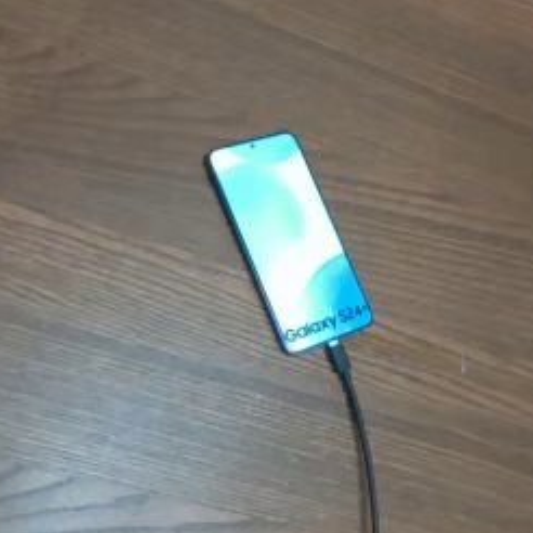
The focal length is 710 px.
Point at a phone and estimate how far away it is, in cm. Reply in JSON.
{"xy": [258, 172], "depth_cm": 50.6}
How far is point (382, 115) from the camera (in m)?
0.56
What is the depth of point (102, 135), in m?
0.48
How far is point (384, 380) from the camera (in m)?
0.51
